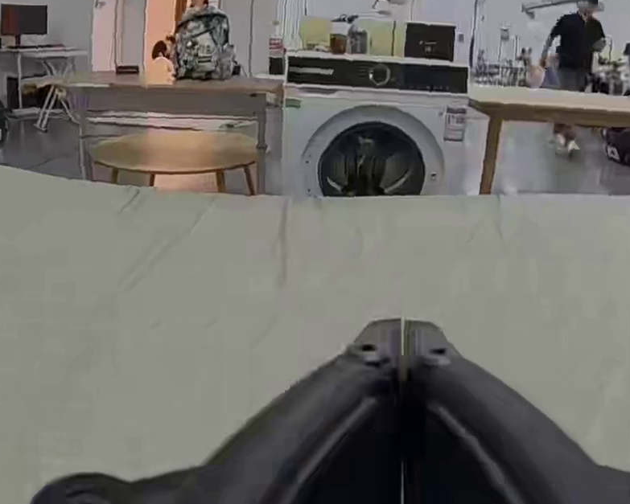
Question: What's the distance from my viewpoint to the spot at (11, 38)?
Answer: 431.4 cm

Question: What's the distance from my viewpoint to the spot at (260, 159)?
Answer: 173.8 cm

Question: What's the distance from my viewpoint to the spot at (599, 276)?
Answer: 58.5 cm

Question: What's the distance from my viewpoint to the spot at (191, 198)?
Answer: 89.4 cm

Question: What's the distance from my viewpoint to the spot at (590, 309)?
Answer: 51.4 cm

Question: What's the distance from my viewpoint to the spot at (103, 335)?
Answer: 48.0 cm

